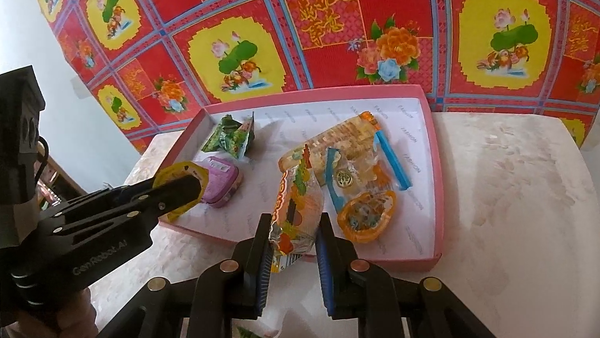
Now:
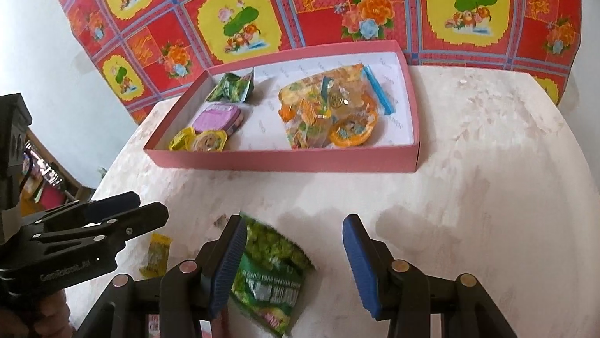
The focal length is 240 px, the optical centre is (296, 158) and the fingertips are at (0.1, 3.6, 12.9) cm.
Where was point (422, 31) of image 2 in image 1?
[451, 73]
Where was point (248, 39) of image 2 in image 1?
[247, 78]
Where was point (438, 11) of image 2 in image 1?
[471, 49]
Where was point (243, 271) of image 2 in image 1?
out of view
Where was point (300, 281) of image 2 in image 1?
out of view
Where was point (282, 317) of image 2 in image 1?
out of view
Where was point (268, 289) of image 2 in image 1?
out of view
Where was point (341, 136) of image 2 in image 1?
[351, 227]
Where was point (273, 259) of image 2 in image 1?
out of view
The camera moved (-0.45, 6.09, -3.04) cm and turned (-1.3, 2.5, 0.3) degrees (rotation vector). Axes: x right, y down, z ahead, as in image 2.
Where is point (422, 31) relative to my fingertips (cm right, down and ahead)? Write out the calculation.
Match in image 1: (451, 73)
Lens distortion: too large to triangulate
Depth ≈ 22.8 cm
Right of the camera ≈ 15.1 cm
Down from the camera ≈ -15.1 cm
From the fingertips = (right, down, depth) - fingertips = (15.1, -15.1, 22.8) - (0.1, 3.6, 12.9) = (15.0, -18.7, 9.9) cm
Between the fingers? no
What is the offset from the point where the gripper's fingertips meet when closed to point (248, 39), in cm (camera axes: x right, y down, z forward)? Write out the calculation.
Match in image 1: (247, 78)
Lens distortion: too large to triangulate
Depth ≈ 29.2 cm
Right of the camera ≈ -6.5 cm
Down from the camera ≈ -16.0 cm
From the fingertips = (right, down, depth) - fingertips = (-6.5, -16.0, 29.2) - (0.1, 3.6, 12.9) = (-6.6, -19.6, 16.3) cm
Between the fingers? no
